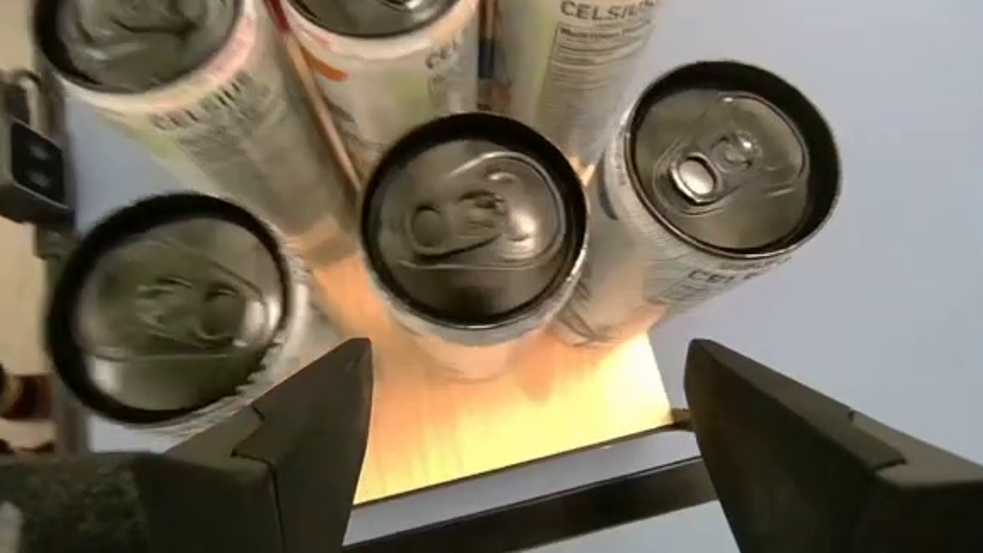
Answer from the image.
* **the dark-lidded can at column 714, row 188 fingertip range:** 6.4 cm.
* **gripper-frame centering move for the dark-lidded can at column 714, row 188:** 4.5 cm right and 2.7 cm up.
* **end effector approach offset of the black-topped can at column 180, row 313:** 1.5 cm.
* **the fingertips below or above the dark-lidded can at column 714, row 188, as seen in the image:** Below.
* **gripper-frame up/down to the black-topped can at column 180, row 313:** 0.4 cm up.
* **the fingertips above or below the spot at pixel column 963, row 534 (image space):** Above.
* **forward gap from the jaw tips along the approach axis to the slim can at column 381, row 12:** 6.5 cm.
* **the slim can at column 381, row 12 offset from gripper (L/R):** 3.8 cm left.
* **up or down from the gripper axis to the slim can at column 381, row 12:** Up.
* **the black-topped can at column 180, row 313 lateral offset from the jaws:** 7.8 cm left.
